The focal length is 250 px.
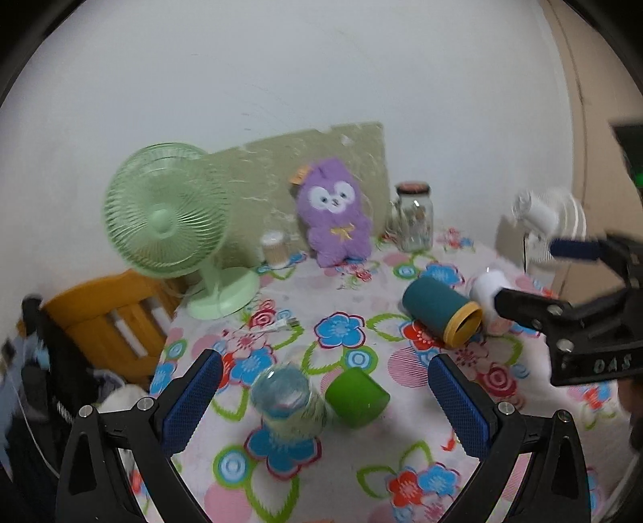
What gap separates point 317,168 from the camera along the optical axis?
1.634 feet

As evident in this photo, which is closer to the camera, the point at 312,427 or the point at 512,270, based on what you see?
the point at 312,427

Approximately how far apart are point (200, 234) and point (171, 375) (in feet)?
0.770

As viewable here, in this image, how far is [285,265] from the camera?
22.40 inches

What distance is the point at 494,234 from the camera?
739mm

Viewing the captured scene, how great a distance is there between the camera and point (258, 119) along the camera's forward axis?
43.7 cm

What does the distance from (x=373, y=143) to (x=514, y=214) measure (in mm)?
496

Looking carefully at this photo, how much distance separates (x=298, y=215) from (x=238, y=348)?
338mm

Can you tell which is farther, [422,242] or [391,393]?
[422,242]

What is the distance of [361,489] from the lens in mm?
171

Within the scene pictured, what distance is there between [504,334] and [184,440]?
379 millimetres

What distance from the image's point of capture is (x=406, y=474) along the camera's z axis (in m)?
0.173

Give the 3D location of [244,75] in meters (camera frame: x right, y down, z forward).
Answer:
(-0.170, -0.441, 0.372)

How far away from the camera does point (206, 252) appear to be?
1.217 ft

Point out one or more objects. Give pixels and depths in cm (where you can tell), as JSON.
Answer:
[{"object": "wooden chair", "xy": [112, 322], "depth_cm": 54.6}, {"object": "green cup", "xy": [357, 396], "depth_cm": 21.7}, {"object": "clear upside-down glass", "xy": [287, 402]}]

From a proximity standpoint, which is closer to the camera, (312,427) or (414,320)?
(312,427)

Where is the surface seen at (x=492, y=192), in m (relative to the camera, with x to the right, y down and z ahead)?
(0.566, -0.298, 0.652)

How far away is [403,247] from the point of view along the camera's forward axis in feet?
1.699
